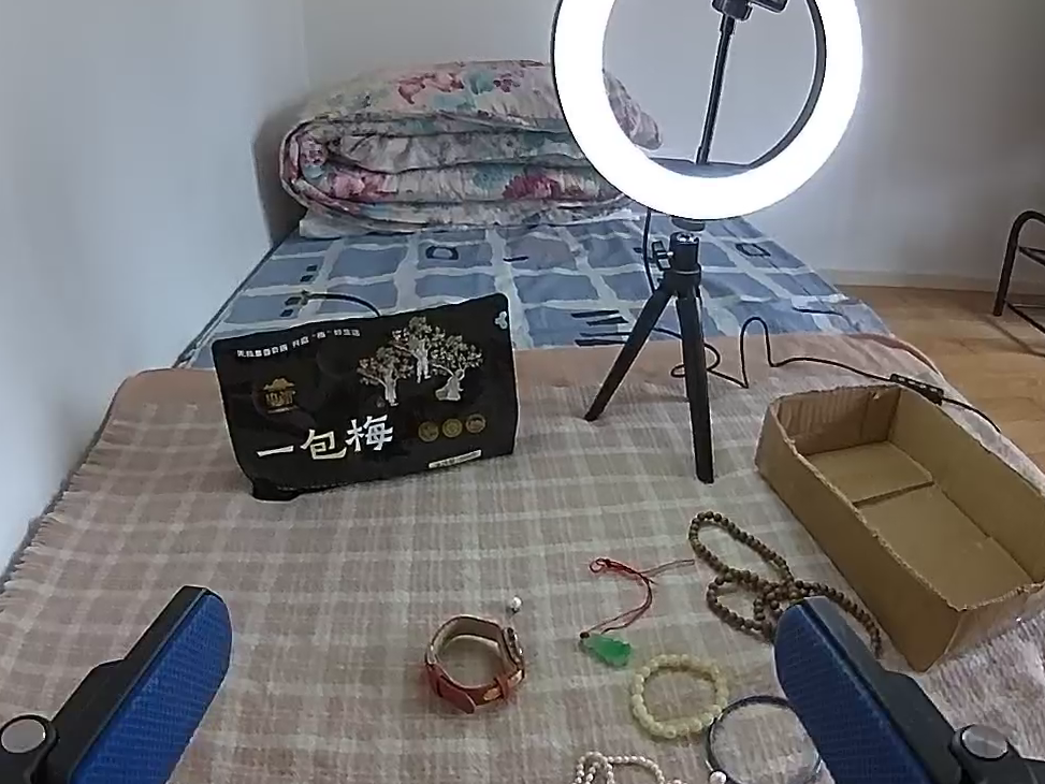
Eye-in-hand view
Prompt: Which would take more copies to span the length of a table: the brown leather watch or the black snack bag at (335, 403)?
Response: The brown leather watch.

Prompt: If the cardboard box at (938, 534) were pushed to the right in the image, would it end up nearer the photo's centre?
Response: No.

